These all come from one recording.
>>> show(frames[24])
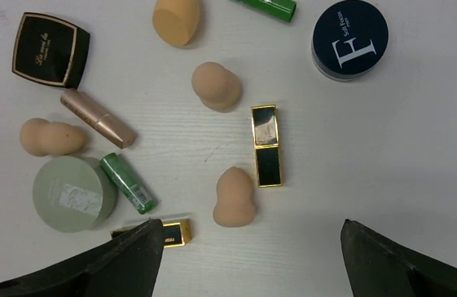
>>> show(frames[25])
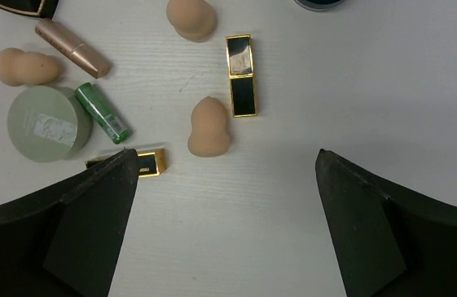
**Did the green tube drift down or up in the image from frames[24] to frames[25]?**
Up

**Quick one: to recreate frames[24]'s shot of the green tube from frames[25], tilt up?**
Yes

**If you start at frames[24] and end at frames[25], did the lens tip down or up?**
Down

